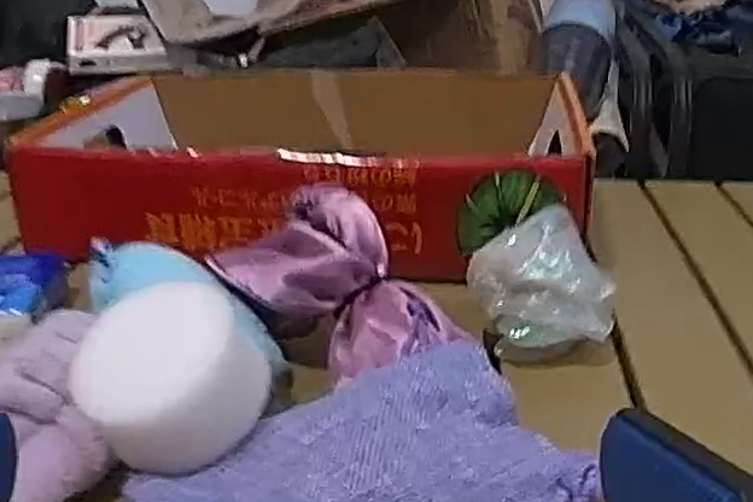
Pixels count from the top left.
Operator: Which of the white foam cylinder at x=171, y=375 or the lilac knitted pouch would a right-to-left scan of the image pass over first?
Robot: the lilac knitted pouch
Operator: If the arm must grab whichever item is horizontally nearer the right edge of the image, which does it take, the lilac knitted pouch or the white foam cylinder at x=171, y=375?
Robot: the lilac knitted pouch
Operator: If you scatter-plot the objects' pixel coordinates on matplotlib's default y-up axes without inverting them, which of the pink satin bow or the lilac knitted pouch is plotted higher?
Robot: the lilac knitted pouch
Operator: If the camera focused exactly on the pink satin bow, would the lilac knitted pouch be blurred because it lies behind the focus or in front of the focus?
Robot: in front of the focus
